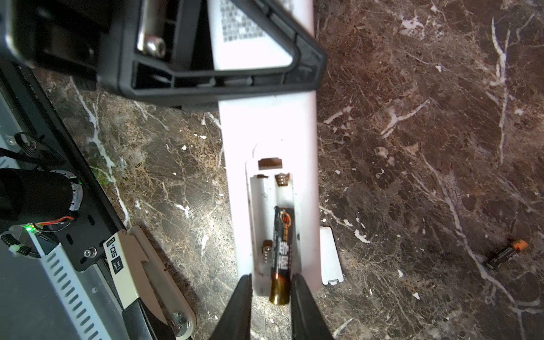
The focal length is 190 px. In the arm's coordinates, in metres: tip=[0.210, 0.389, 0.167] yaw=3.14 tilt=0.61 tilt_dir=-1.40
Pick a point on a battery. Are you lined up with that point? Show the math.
Battery: pixel (281, 250)
Where the gripper would land if lowered vertically: (267, 285)
Offset right in the picture: about 0.008 m
Offset up in the picture: about 0.017 m
Picture right, in the arm's axes = (cos(yaw), sin(yaw)) = (cos(3.14), sin(3.14)) = (-1.000, 0.002)
Picture up, in the arm's axes = (-sin(yaw), cos(yaw)) = (-0.002, -1.000)
Move = offset right * picture right + offset up * picture up = 0.008 * (-1.000, 0.002) + 0.017 * (-0.002, -1.000) = (-0.008, -0.017) m
Target = tip + move = (0.210, 0.389) + (-0.008, -0.017) = (0.202, 0.372) m
Distance to move = sqrt((-0.008)^2 + (-0.017)^2) = 0.019 m
Lined up (within 0.02 m)? 0.019 < 0.02, so yes
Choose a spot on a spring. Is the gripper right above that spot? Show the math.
Spring: pixel (282, 179)
Where the gripper would land if lowered vertically: (267, 285)
Offset right in the picture: about 0.008 m
Offset up in the picture: about 0.049 m
Picture right, in the arm's axes = (cos(yaw), sin(yaw)) = (cos(3.14), sin(3.14)) = (-1.000, 0.002)
Picture up, in the arm's axes = (-sin(yaw), cos(yaw)) = (-0.002, -1.000)
Move = offset right * picture right + offset up * picture up = 0.008 * (-1.000, 0.002) + 0.049 * (-0.002, -1.000) = (-0.008, -0.049) m
Target = tip + move = (0.210, 0.389) + (-0.008, -0.049) = (0.202, 0.340) m
Distance to move = sqrt((-0.008)^2 + (-0.049)^2) = 0.050 m
Lined up (within 0.02 m)? 0.050 >= 0.02, so no
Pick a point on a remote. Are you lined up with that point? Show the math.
Remote: pixel (266, 132)
Where the gripper would land if lowered vertically: (267, 285)
Offset right in the picture: about 0.002 m
Offset up in the picture: about 0.069 m
Picture right, in the arm's axes = (cos(yaw), sin(yaw)) = (cos(3.14), sin(3.14)) = (-1.000, 0.002)
Picture up, in the arm's axes = (-sin(yaw), cos(yaw)) = (-0.002, -1.000)
Move = offset right * picture right + offset up * picture up = 0.002 * (-1.000, 0.002) + 0.069 * (-0.002, -1.000) = (-0.002, -0.069) m
Target = tip + move = (0.210, 0.389) + (-0.002, -0.069) = (0.208, 0.320) m
Distance to move = sqrt((-0.002)^2 + (-0.069)^2) = 0.069 m
Lined up (within 0.02 m)? 0.069 >= 0.02, so no
